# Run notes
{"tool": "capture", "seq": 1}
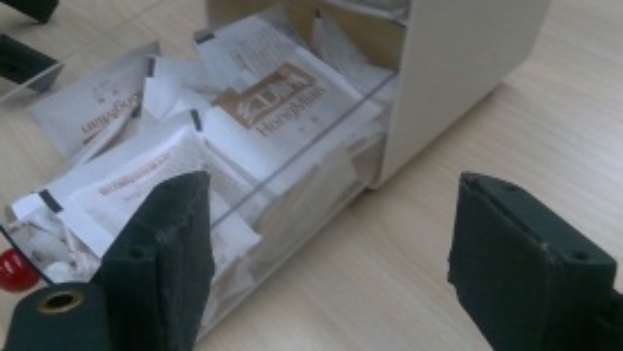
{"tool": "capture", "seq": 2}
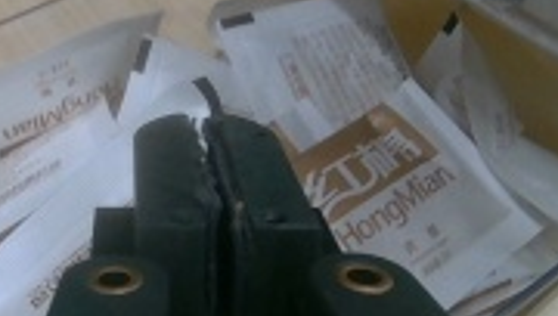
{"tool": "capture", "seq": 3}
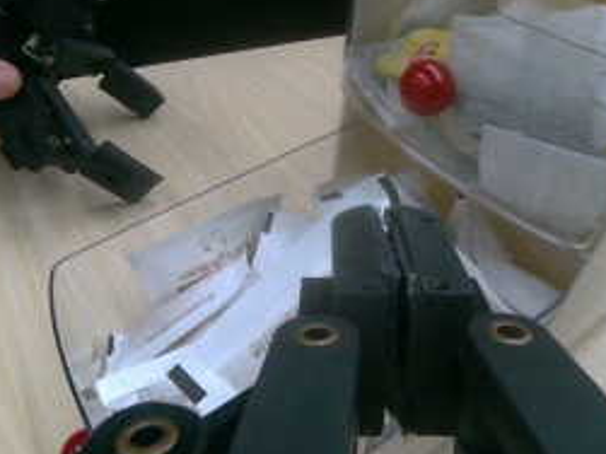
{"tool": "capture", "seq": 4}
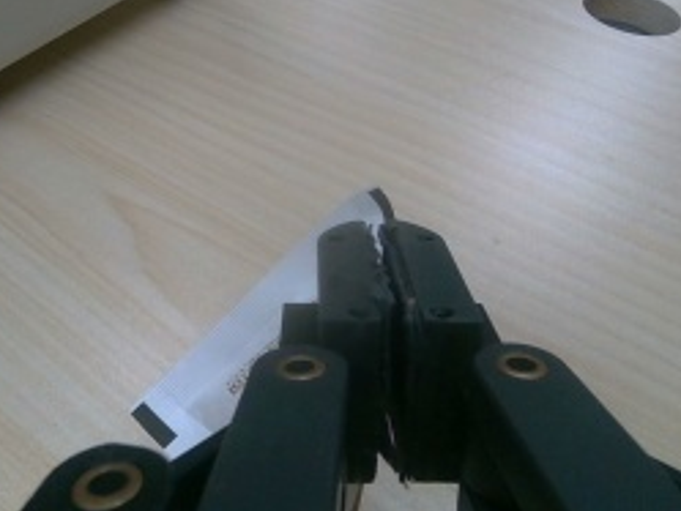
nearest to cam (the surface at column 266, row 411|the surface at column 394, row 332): surface at column 266, row 411
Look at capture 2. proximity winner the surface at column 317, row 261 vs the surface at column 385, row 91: surface at column 317, row 261
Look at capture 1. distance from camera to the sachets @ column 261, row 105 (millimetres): 209
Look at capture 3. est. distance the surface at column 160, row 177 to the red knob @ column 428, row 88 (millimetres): 194
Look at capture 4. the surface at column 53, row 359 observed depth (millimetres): 159
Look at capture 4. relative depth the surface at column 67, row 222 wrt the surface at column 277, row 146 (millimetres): -31
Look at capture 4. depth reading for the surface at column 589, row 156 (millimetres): 229
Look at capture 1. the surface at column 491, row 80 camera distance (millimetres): 282
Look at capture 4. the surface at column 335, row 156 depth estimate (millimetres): 218
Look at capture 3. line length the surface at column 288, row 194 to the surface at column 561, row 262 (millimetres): 117
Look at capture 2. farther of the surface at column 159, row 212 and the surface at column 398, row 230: surface at column 398, row 230
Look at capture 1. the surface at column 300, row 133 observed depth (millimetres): 206
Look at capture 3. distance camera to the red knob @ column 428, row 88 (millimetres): 154
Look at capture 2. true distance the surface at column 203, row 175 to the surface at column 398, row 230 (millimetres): 84
